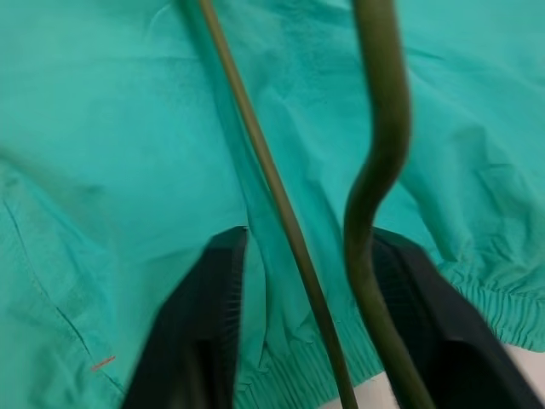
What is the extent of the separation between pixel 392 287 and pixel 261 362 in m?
0.073

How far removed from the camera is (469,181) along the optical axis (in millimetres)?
148

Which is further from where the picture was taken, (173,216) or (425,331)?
(173,216)

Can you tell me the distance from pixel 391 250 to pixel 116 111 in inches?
4.29

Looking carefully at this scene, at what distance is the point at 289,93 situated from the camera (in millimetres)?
140

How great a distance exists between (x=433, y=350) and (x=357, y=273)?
0.072 feet

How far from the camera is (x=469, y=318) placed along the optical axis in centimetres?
6.4

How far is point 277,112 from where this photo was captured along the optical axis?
13.6 cm

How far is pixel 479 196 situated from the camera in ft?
0.489

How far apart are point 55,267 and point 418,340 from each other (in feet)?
0.403

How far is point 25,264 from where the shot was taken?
0.402ft

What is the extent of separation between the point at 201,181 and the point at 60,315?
0.072 meters

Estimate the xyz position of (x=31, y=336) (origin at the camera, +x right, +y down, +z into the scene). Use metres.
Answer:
(-0.087, 0.049, 0.122)

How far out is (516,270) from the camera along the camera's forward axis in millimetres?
145

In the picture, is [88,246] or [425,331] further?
[88,246]

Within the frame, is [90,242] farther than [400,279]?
Yes

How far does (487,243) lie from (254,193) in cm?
10.5

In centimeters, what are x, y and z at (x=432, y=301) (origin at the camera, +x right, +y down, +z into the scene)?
(3.2, 1.9, 6.6)

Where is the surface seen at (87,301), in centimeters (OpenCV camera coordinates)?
(-6.8, 3.6, 12.4)

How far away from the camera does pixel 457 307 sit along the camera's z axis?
6.5 centimetres

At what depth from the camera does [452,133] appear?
0.146 metres
